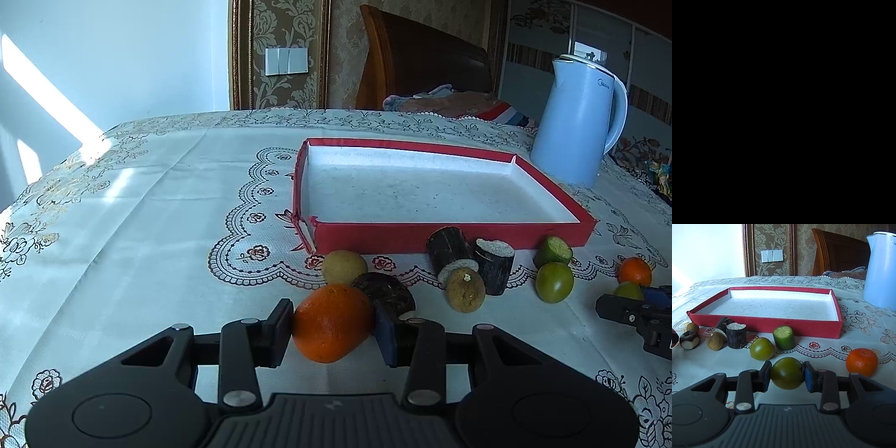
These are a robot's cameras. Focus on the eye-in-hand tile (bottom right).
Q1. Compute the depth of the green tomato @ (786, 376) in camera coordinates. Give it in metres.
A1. 0.122m

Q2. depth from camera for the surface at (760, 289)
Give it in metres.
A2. 0.414m

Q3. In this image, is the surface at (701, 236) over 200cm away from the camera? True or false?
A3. false

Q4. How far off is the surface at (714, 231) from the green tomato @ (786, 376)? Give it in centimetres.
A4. 107.7cm

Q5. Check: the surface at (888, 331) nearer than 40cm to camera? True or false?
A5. true

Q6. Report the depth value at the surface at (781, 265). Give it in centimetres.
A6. 106.3cm

